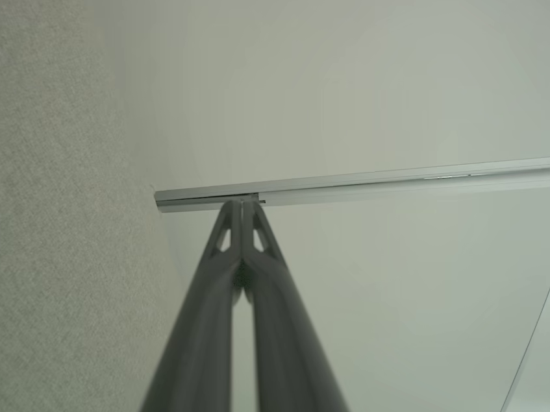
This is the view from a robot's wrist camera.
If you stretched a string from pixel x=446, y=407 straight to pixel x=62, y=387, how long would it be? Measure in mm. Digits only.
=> 1189
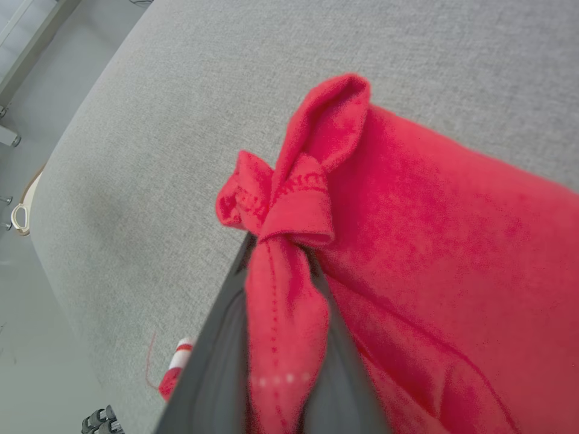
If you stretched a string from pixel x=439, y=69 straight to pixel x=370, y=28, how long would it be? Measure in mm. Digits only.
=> 59
